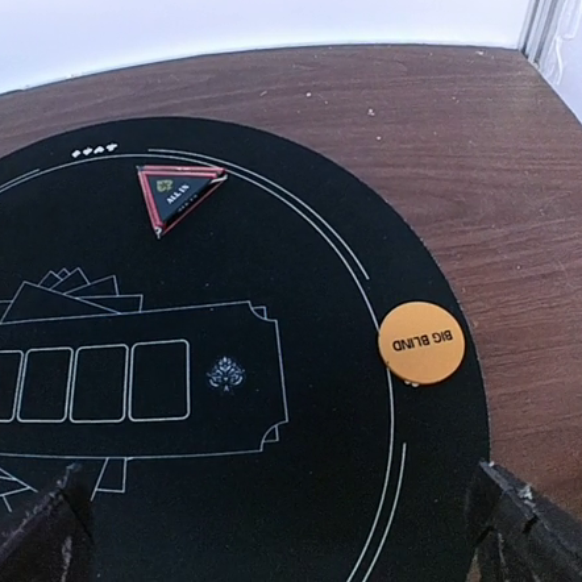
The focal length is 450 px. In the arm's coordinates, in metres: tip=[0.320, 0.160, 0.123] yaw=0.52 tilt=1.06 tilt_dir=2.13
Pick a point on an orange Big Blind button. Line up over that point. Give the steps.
Orange Big Blind button: at (420, 337)
Going straight down, the gripper lands at: (299, 526)
Gap right in the image ≈ 0.068 m
Gap up in the image ≈ 0.093 m
Image right, in the arm's axes = (cos(yaw), sin(yaw)) = (cos(0.52), sin(0.52)) = (0.868, 0.497)
Image up, in the arm's axes = (-sin(yaw), cos(yaw)) = (-0.497, 0.868)
Move = gap right * image right + gap up * image up = 0.068 * (0.868, 0.497) + 0.093 * (-0.497, 0.868) = (0.013, 0.115) m
Target = tip + move = (0.320, 0.160) + (0.013, 0.115) = (0.333, 0.275) m
Distance to move = sqrt(0.013^2 + 0.115^2) = 0.116 m
Lined up to begin with (within 0.02 m)? 0.116 >= 0.02, so no
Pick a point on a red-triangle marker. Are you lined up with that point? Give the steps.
Red-triangle marker: at (174, 190)
Going straight down, the gripper lands at: (299, 526)
Gap right in the image ≈ -0.079 m
Gap up in the image ≈ 0.210 m
Image right, in the arm's axes = (cos(yaw), sin(yaw)) = (cos(0.52), sin(0.52)) = (0.868, 0.497)
Image up, in the arm's axes = (-sin(yaw), cos(yaw)) = (-0.497, 0.868)
Move = gap right * image right + gap up * image up = -0.079 * (0.868, 0.497) + 0.210 * (-0.497, 0.868) = (-0.173, 0.143) m
Target = tip + move = (0.320, 0.160) + (-0.173, 0.143) = (0.147, 0.303) m
Distance to move = sqrt((-0.173)^2 + 0.143^2) = 0.224 m
Lined up (within 0.02 m)? 0.224 >= 0.02, so no
